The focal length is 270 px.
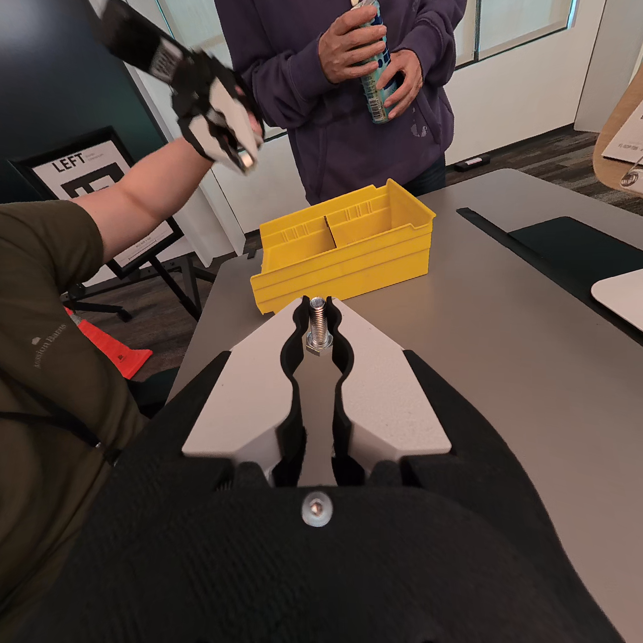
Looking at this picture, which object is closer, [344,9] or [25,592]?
[25,592]

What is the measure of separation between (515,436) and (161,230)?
38.58 inches

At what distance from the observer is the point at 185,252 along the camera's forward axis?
2.89 meters

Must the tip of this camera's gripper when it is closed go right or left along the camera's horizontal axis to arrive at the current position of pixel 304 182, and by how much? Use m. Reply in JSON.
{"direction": "left", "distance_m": 0.044}

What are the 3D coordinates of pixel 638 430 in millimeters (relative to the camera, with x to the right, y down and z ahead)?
(261, 90, 223)

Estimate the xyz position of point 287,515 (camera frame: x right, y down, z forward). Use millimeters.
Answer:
(-6, 35, 49)

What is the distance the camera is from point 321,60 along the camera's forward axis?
1.679ft

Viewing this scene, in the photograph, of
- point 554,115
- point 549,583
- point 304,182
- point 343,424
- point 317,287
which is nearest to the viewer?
point 549,583

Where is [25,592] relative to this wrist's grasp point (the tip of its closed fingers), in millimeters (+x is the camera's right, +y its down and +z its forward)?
(-314, 305, 136)

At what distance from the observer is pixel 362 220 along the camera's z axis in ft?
1.85

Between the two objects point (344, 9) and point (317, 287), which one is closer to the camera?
point (317, 287)

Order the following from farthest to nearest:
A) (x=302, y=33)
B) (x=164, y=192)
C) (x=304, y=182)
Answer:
(x=304, y=182) → (x=302, y=33) → (x=164, y=192)

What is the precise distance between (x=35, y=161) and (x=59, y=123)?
75.1 cm

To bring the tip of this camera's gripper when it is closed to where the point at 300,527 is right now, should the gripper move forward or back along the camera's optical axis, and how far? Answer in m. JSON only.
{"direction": "back", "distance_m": 0.104}

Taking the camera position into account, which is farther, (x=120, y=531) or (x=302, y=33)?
(x=302, y=33)

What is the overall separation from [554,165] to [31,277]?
3076 mm

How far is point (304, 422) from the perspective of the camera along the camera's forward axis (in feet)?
1.04

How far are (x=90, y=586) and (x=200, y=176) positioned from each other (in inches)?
22.48

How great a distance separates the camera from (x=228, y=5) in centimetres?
52.1

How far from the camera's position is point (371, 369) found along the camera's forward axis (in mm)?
86

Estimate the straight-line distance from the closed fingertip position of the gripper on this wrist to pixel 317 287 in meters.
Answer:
0.29

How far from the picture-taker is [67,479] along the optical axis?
13.10 inches

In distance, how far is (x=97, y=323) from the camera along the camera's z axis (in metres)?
2.47

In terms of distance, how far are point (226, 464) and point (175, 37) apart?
3.13 m

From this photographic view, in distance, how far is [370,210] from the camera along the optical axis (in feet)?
1.83

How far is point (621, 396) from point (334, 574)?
0.34 metres

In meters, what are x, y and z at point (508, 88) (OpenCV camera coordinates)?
(1.607, -1.998, 2.317)
